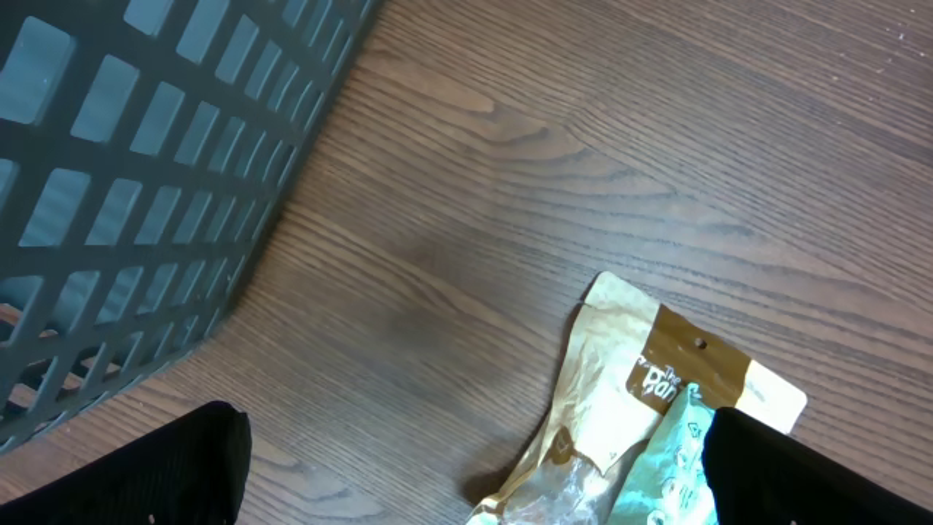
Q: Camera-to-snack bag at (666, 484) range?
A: approximately 26.5 cm
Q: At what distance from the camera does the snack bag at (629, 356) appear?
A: approximately 28.8 cm
